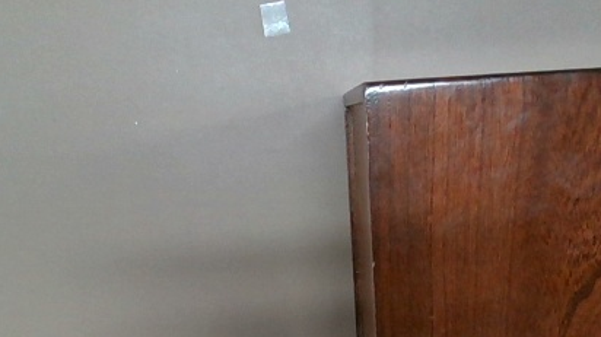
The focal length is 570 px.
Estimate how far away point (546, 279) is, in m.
0.361
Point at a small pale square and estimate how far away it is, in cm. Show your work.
Pixel: (276, 19)
Edge pixels: (272, 1), (277, 36)
Size in pixels = √((277 − 272)² + (36 − 1)²) = 35 px
True size ≈ 3.2 cm
Distance from the camera = focal length × true size / size in pixels = 570 × 3.2 / 35 = 52.1 cm
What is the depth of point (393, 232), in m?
0.355
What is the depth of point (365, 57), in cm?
53.8
